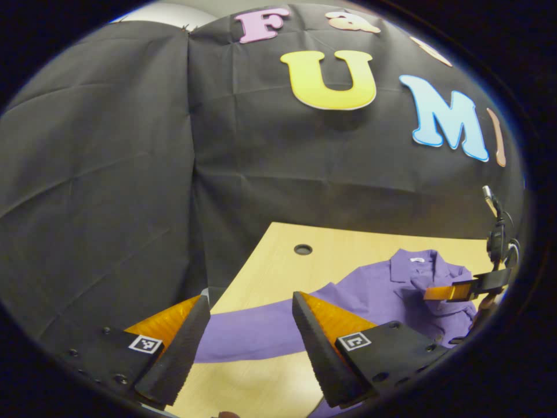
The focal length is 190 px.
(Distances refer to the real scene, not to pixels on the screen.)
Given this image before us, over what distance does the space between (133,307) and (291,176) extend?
0.86 m

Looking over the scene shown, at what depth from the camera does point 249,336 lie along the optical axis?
0.913 feet

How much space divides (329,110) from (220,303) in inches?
29.42

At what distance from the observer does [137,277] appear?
50.5 centimetres

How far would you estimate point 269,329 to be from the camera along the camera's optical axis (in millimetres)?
298

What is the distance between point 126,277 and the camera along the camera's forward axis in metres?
0.45

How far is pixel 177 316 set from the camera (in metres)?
0.09

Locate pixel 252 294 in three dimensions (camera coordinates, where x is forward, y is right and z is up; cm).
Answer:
(39.6, -5.5, -23.1)

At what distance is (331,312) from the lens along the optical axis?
0.338 feet

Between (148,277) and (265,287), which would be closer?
(265,287)

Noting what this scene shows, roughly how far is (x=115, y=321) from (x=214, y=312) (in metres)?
0.48

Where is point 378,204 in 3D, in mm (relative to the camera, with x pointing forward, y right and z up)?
(623, 374, 23)

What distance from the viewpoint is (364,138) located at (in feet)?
1.84

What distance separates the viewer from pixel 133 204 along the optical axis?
50.9 cm

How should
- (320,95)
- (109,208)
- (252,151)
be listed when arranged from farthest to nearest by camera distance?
(252,151)
(320,95)
(109,208)

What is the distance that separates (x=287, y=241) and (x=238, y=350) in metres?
0.43

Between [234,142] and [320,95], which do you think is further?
[234,142]
